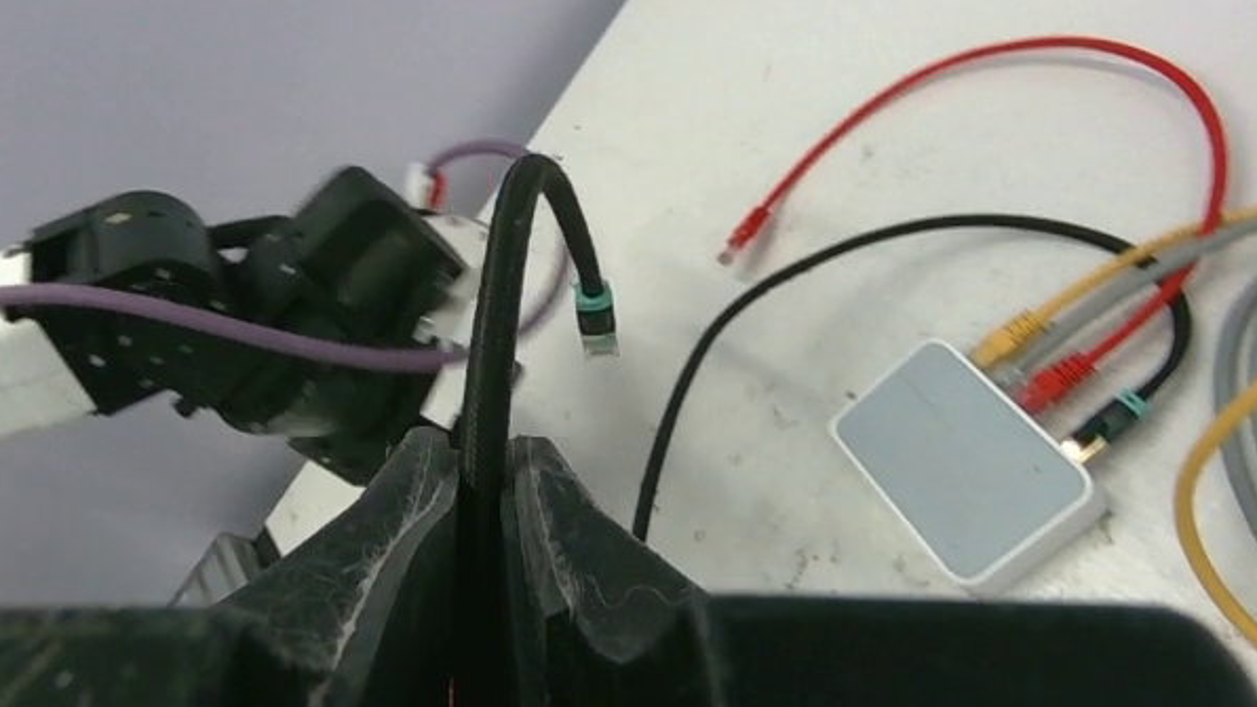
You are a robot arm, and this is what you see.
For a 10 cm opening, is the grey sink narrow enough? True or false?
Grey sink not visible
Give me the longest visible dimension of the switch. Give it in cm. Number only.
10.4
